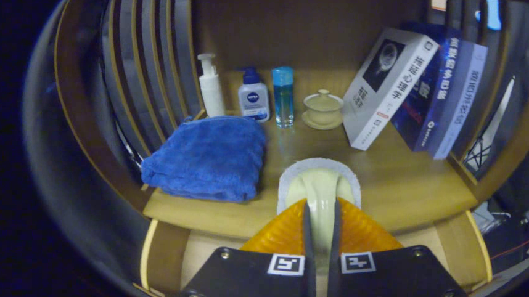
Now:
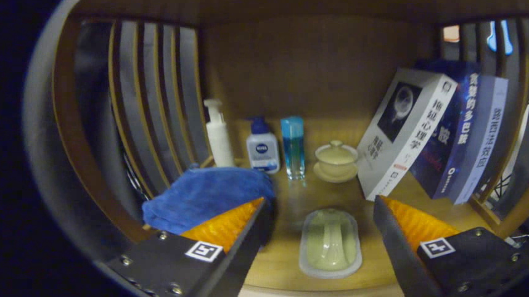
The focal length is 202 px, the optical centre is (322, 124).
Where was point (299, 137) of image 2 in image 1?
[289, 85]
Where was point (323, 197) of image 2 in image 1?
[310, 143]
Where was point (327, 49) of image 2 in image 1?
[318, 6]
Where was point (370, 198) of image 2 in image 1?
[354, 145]
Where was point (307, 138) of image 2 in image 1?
[296, 86]
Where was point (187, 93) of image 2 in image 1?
[180, 50]
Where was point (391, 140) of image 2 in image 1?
[374, 90]
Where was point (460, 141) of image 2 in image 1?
[439, 96]
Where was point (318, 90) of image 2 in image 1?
[307, 44]
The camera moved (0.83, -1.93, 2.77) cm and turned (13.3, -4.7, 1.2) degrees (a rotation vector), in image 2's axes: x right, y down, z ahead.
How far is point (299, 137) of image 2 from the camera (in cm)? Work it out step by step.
In image 1: (289, 85)
Lens distortion: too large to triangulate
Depth ≈ 35.2 cm
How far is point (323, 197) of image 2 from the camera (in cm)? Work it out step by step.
In image 1: (310, 143)
Lens distortion: too large to triangulate
Depth ≈ 33.3 cm
